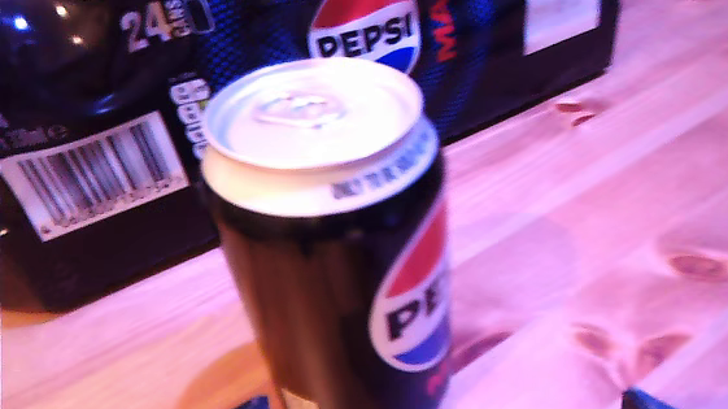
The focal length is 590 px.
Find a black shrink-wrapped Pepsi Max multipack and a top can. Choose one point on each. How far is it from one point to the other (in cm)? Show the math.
Black shrink-wrapped Pepsi Max multipack: at (117, 51), depth: about 21.7 cm
Top can: at (309, 113), depth: about 14.3 cm
Gap across the image: about 9.6 cm
Depth gap = 21.7 - 14.3 = 7.4 cm
Distance = sqrt(gap across the image^2 + depth gap^2) = sqrt(9.6^2 + 7.4^2) = 12.1 cm
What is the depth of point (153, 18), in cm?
22.0
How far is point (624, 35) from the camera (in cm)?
43.8
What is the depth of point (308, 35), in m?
0.259
